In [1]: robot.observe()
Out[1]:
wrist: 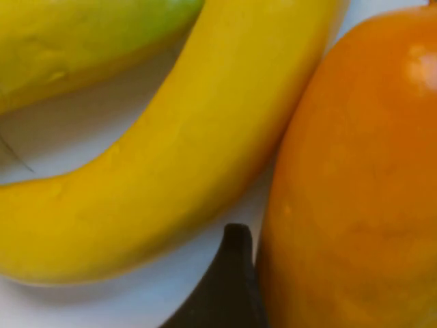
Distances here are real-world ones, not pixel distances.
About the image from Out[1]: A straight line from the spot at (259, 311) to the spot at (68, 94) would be 4.3 in long.
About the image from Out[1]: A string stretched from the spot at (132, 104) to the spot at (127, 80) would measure 0.3 in.
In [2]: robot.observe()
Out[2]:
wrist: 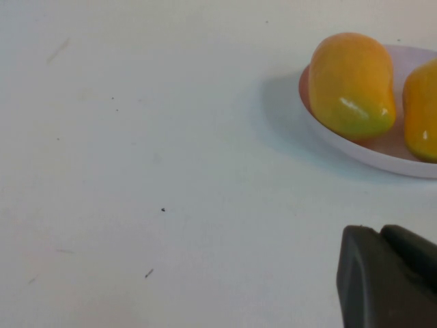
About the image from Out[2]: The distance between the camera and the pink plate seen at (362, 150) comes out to 11.9 in.
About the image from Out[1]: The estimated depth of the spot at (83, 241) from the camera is 4.8 in.
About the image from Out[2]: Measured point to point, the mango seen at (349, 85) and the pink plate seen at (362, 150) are 1.9 in apart.
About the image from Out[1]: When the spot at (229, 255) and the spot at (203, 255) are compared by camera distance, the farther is the spot at (203, 255).
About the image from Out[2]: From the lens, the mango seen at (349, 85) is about 11.8 in away.
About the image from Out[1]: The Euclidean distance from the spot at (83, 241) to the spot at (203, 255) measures 1.9 in.
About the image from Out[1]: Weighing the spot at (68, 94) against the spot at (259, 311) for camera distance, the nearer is the spot at (259, 311).
